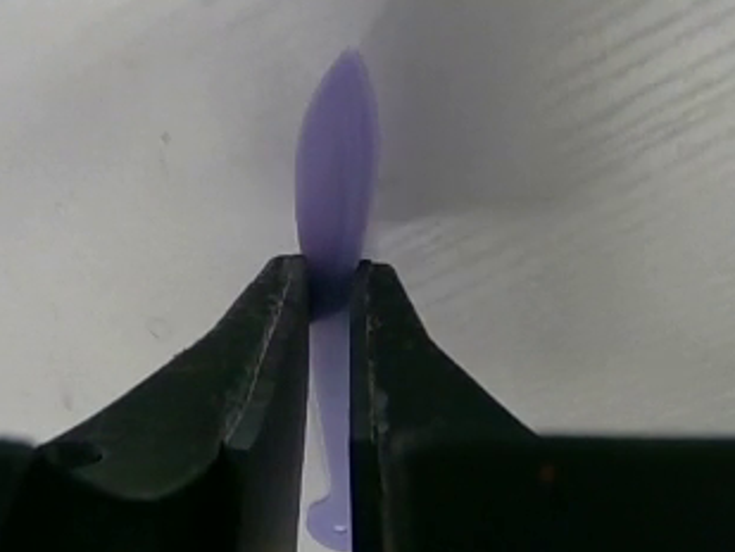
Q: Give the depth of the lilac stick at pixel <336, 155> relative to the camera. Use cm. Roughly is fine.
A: 15 cm or so.
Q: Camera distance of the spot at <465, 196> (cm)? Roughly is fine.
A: It's 15 cm away.
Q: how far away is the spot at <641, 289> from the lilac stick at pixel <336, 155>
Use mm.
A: About 56 mm apart.
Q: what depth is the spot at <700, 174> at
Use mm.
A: Close to 145 mm.
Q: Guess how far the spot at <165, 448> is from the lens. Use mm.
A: It's 76 mm away.
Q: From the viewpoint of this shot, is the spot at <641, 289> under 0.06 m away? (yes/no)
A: no
